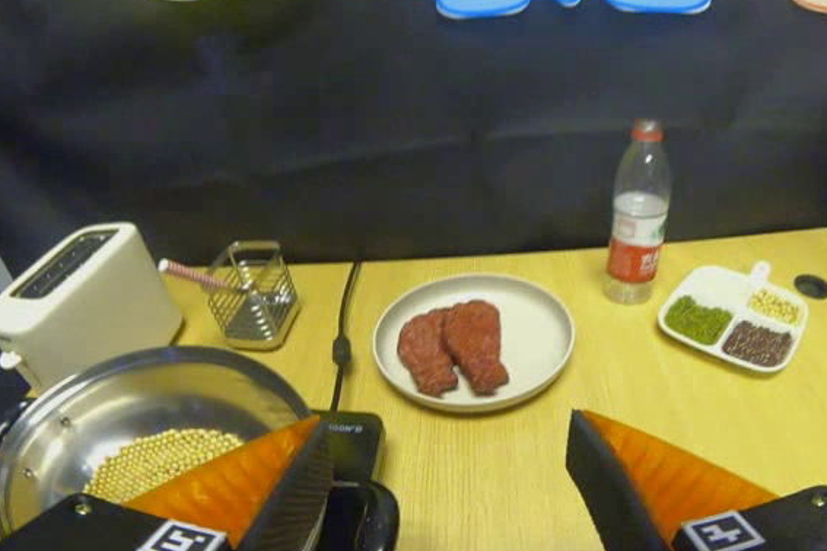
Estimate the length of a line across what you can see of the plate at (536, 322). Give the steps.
Physical size ≈ 20.5 cm
Edge pixels: (372, 343), (572, 343)
Apparent size = 572 - 372 = 200 px
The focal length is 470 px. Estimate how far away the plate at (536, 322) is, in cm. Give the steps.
Depth = focal length × physical size / apparent size = 470 × 20.5 / 200 = 48.2 cm
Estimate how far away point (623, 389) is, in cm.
39.4
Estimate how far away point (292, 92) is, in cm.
54.4
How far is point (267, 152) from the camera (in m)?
0.584
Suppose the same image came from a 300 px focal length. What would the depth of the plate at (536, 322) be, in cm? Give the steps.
Depth = focal length × physical size / apparent size = 300 × 20.5 / 200 = 30.8 cm
